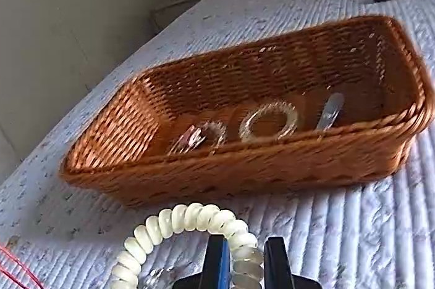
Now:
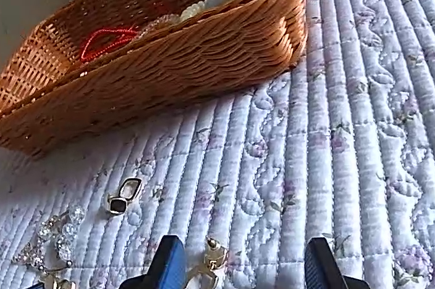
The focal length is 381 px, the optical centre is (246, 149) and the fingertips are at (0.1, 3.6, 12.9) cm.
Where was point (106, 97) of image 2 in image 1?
[234, 176]
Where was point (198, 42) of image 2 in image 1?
[345, 150]
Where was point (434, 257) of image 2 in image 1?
out of view
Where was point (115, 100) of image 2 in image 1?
[240, 178]
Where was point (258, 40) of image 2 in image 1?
[385, 154]
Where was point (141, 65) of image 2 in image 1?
[282, 158]
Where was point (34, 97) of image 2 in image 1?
[158, 161]
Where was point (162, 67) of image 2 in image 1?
[299, 162]
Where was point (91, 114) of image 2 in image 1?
[211, 184]
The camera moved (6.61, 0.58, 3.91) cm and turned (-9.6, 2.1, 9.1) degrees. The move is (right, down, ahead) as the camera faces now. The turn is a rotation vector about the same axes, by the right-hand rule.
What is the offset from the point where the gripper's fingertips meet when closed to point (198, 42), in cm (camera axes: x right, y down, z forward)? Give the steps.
Same point in image 1: (345, 150)
Lens distortion: small
With the camera's turn undone = (345, 150) rotated by (9.6, -2.1, -9.1) degrees = (326, 71)
Disparity in x = 326 - 198 = 128 px
Pixels from centre = 326 - 246 = 80 px
Depth = (focal length * move right - pixels from centre * move ahead) / disparity = (381 * 6.61 - 80 * 3.91) / 128 = (2518.41 - 312.8) / 128 = 2205.61 / 128 = 17.2 cm
Right of the camera ~ -2.2 cm
Down from the camera ~ -5.1 cm
From the fingertips = (right, down, depth) - fingertips = (-2.2, -5.1, 17.2) - (0.1, 3.6, 12.9) = (-2.3, -8.7, 4.3) cm
If I closed now, would that point be between the fingertips? no
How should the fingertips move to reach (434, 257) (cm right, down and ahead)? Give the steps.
Same point in image 1: out of view, so can't triangulate
Depth ~ 11.4 cm
Right of the camera ~ 6.4 cm
Down from the camera ~ 3.7 cm
From the fingertips = (right, down, depth) - fingertips = (6.4, 3.7, 11.4) - (0.1, 3.6, 12.9) = (6.3, 0.1, -1.5) cm
If I closed now, would that point be between the fingertips? no
